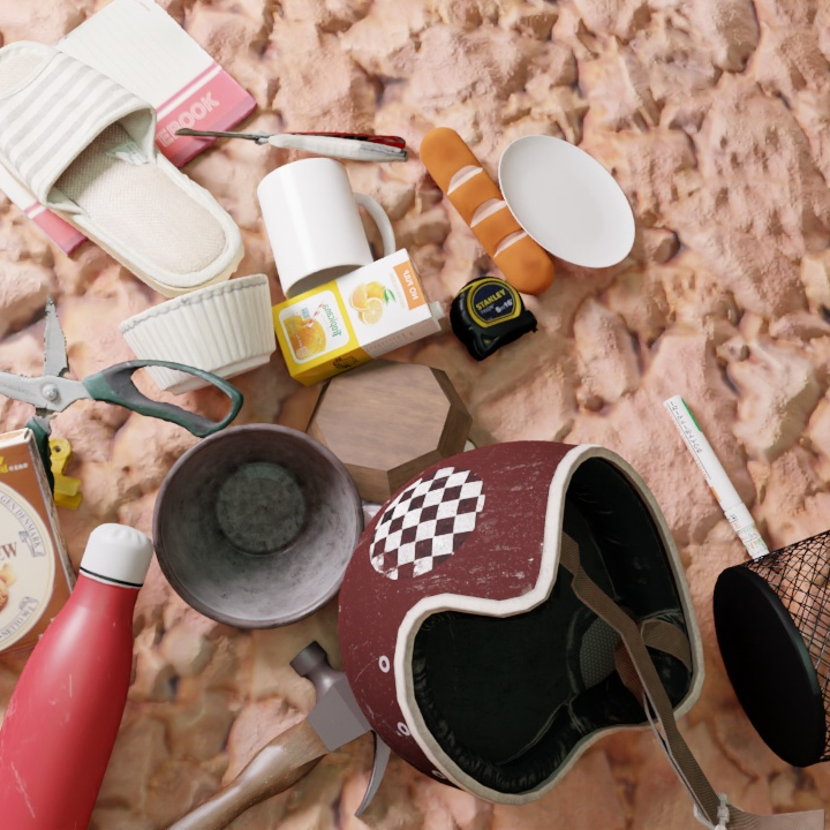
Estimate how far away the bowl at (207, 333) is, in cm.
78.5
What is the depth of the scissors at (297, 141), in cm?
84.3
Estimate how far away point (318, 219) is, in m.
0.808
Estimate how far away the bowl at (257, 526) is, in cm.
75.8
